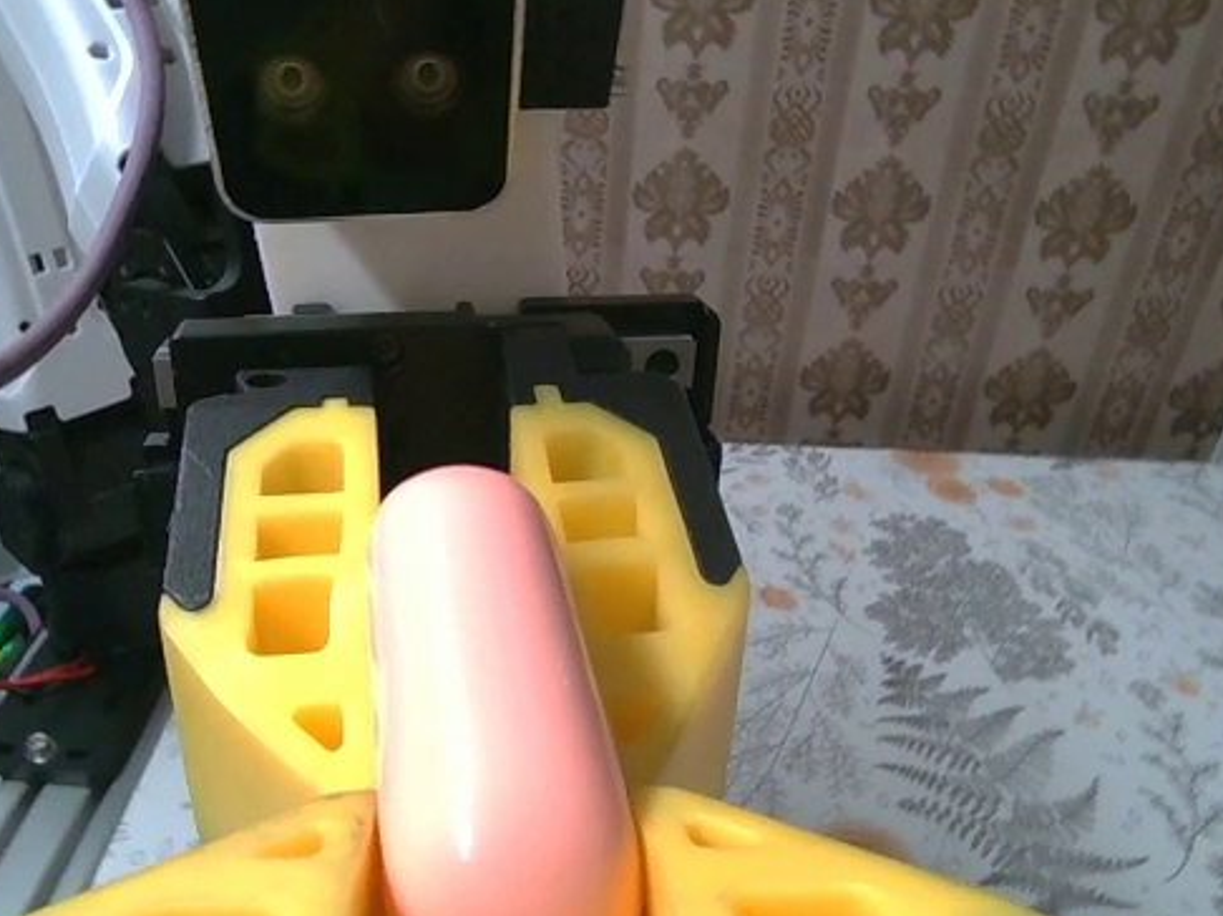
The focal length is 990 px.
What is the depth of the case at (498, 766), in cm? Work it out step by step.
Actual size ≈ 2.0 cm
Opposite edges: (378, 773), (617, 761)
Size in the image = √((617 − 378)² + (773 − 761)²) = 239 px
Distance = focal length × actual size / size in the image = 990 × 2.0 / 239 = 8.3 cm
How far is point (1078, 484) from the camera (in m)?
0.673
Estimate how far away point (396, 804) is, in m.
0.079
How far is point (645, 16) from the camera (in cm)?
64.6
